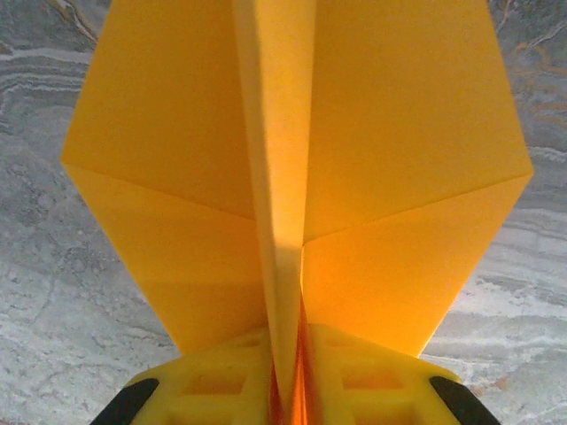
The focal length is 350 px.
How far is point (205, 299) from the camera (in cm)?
8.8
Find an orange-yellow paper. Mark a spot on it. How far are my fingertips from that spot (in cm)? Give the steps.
Where the fingertips would meet: at (292, 343), depth ≈ 9.3 cm
Orange-yellow paper: at (201, 128), depth ≈ 8.2 cm
Forward = object depth - fingertip depth = 8.2 - 9.3 = -1.1 cm
Right of the fingertips ≈ -2.2 cm
Down from the fingertips ≈ -5.5 cm
Total distance = √(forward² + right² + down²) = √((-1.1)² + (-2.2)² + (-5.5)²) = 6.0 cm
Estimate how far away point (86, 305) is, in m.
0.098
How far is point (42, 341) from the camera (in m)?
0.100
